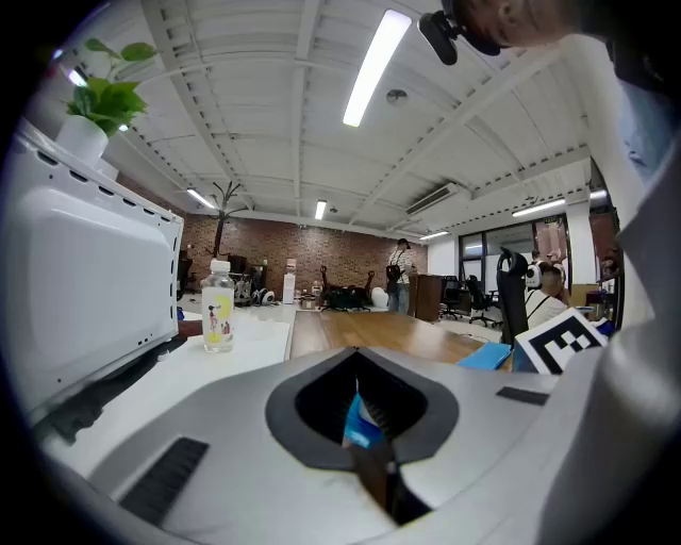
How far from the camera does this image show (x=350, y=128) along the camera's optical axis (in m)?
1.721

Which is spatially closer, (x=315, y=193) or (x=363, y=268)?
(x=315, y=193)

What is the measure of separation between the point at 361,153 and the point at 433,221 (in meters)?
3.383

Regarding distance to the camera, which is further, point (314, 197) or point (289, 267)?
point (289, 267)

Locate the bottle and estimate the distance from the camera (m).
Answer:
(218,312), 0.239 m

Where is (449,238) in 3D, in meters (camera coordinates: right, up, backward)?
(3.206, 0.939, -4.884)

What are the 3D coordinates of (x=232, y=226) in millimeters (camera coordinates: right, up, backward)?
(-3451, 1166, -3874)

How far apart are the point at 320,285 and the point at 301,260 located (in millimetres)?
932

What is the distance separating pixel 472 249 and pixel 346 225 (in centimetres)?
412.9

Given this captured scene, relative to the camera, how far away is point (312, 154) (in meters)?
2.258

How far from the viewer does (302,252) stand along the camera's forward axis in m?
4.520

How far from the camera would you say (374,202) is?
375.9cm

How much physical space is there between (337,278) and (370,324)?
4203 mm

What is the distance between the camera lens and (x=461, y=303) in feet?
12.603

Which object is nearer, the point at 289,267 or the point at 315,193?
the point at 315,193

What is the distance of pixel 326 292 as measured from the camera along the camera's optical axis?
3.773 meters

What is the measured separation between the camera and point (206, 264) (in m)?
3.441

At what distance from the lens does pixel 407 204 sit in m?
3.826
